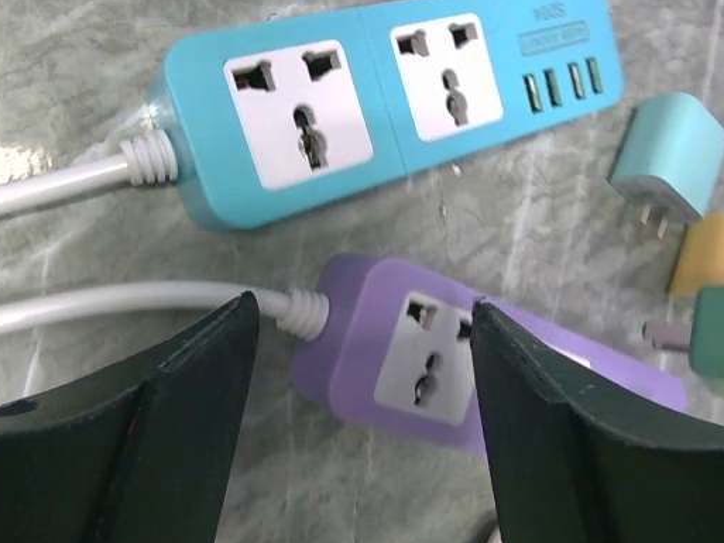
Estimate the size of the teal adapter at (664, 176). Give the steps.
Actual size: about 5.8 cm
Edge pixels: (645, 223), (696, 99)
Apparent size = sqrt((696 - 645)^2 + (223 - 99)^2) = 134 px
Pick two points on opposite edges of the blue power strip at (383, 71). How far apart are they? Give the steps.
Actual size: about 4.8 cm
Edge pixels: (362, 7), (417, 171)
Apparent size = sqrt((417 - 362)^2 + (171 - 7)^2) = 173 px
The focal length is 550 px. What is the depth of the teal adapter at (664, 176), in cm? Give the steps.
Distance from the camera = focal length * actual size / apparent size = 550 * 5.8 / 134 = 23.8 cm
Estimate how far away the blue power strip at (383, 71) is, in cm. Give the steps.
Distance from the camera = focal length * actual size / apparent size = 550 * 4.8 / 173 = 15.3 cm
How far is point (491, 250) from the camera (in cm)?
21.4
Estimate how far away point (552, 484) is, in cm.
7.9
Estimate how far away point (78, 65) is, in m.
0.146
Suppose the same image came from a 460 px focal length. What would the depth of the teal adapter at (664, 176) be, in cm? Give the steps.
Distance from the camera = focal length * actual size / apparent size = 460 * 5.8 / 134 = 19.9 cm
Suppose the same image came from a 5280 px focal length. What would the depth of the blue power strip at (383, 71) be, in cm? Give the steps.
Distance from the camera = focal length * actual size / apparent size = 5280 * 4.8 / 173 = 146.5 cm
